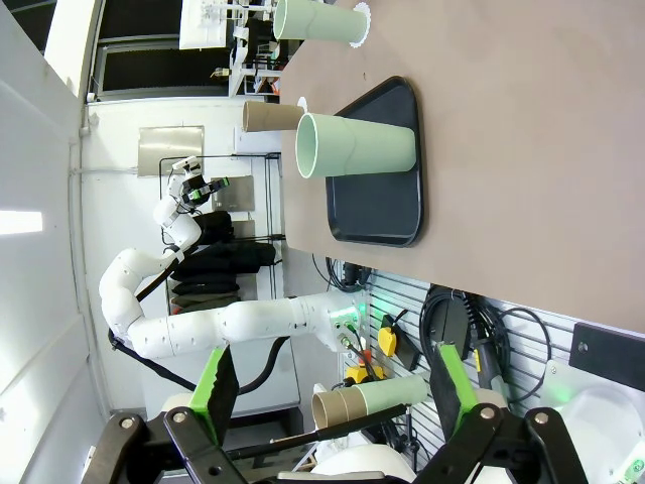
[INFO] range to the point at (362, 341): 97.6 cm
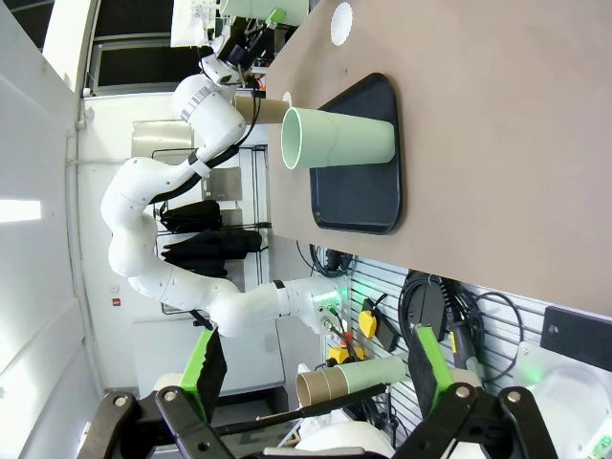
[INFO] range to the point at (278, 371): 468.8 cm
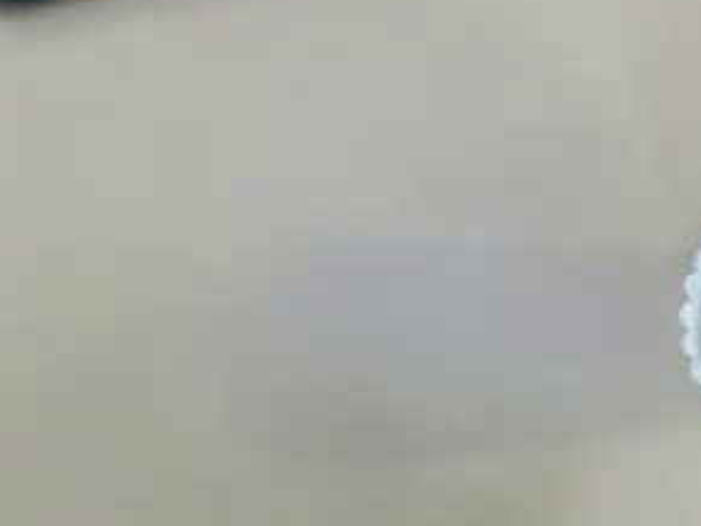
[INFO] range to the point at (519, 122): 35.3 cm
